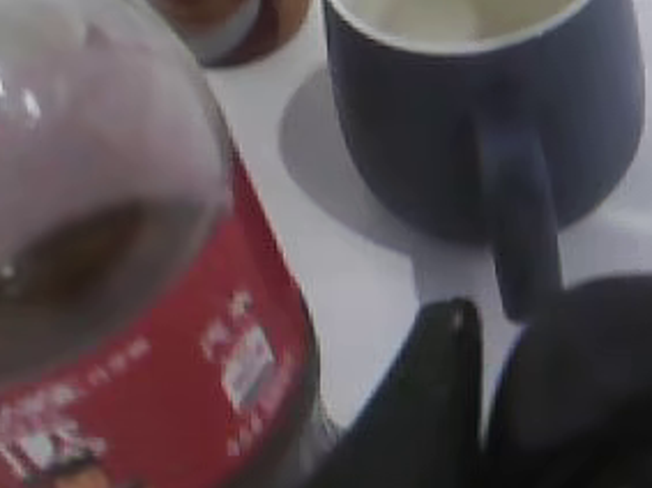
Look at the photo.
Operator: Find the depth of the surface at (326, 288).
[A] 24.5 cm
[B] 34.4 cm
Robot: [B]
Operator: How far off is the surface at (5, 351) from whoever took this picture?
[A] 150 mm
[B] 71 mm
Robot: [A]
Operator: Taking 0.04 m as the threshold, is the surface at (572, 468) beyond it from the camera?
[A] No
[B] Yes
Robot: [B]
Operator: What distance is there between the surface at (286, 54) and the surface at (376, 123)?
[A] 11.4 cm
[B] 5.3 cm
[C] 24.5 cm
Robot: [A]
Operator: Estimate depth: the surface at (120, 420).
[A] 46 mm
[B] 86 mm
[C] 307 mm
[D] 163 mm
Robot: [D]
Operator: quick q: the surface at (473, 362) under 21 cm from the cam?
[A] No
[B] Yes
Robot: [B]
